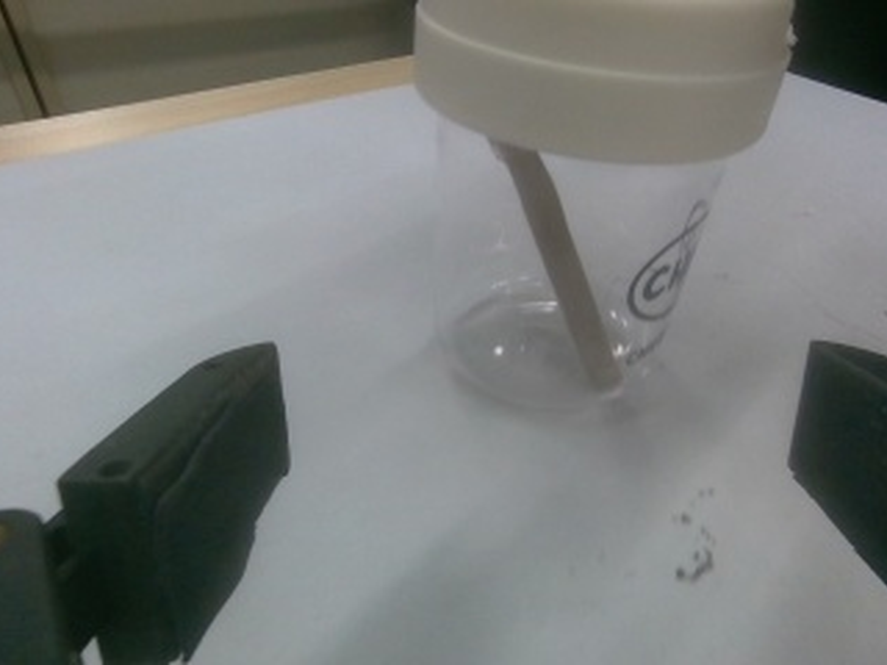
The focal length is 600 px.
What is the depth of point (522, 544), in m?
0.15
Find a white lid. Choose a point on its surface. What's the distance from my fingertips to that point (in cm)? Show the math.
Where the fingertips would meet: pixel (531, 373), depth ≈ 11.4 cm
White lid: pixel (591, 78), depth ≈ 10.7 cm
Forward = object depth − fingertip depth = 10.7 − 11.4 = -0.7 cm
Right of the fingertips ≈ 1.0 cm
Down from the fingertips ≈ -5.3 cm
Total distance = √(forward² + right² + down²) = √((-0.7)² + 1.0² + (-5.3)²) = 5.4 cm
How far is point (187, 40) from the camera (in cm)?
127.4
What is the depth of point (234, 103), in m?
0.39
